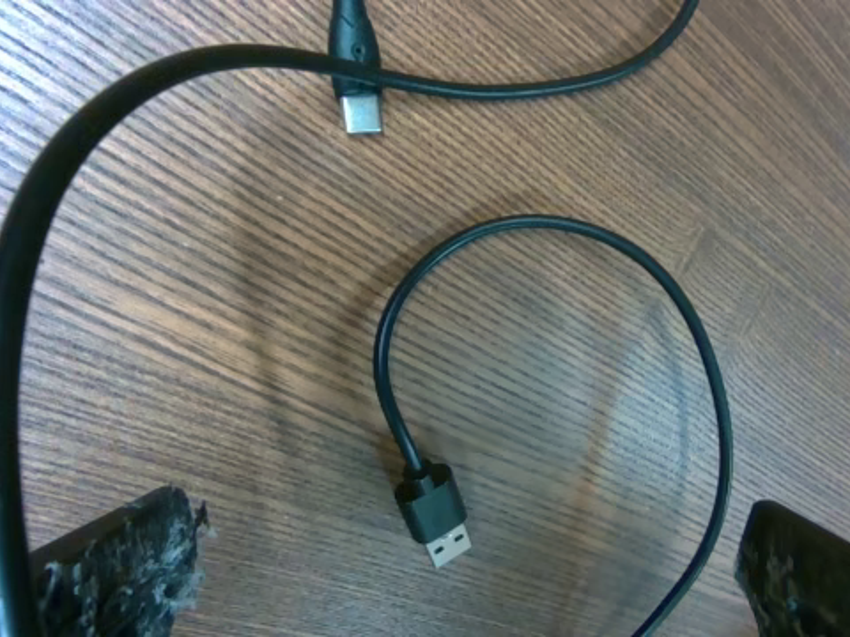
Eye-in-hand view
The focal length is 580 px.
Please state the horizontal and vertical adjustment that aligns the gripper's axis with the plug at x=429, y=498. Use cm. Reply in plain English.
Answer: Move 1.1 cm to the left and 3.0 cm down.
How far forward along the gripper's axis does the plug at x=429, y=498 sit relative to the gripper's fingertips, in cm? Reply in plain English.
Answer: 3.7 cm along the approach axis.
